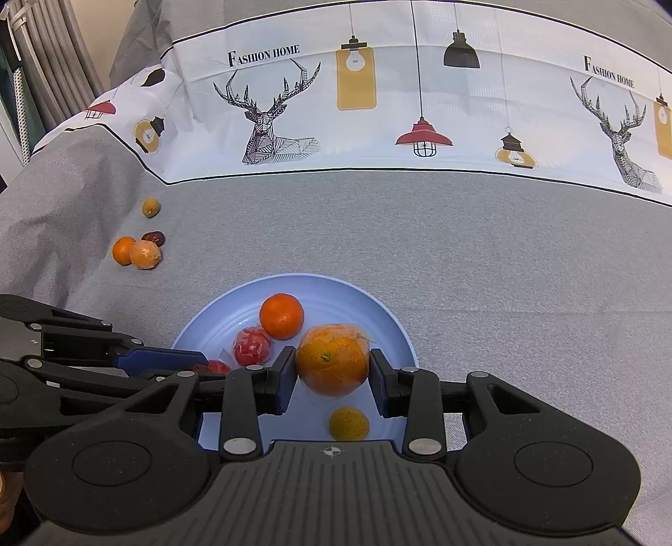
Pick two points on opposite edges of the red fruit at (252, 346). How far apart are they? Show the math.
True size ≈ 3.0 cm
Endpoints: (233, 346), (271, 346)
Apparent size = 271 - 233 = 38 px
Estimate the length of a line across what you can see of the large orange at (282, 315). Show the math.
True size ≈ 3.5 cm
Endpoints: (266, 331), (298, 301)
Apparent size = √((298 - 266)² + (331 - 301)²) = 44 px
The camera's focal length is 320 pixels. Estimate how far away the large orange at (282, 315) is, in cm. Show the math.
Depth = focal length · true size / apparent size = 320 · 3.5 / 44 = 25.5 cm
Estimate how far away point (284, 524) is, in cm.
3.6
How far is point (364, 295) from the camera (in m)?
0.245
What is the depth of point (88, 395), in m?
0.085
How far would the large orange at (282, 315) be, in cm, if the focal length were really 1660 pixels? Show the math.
Depth = focal length · true size / apparent size = 1660 · 3.5 / 44 = 132.0 cm
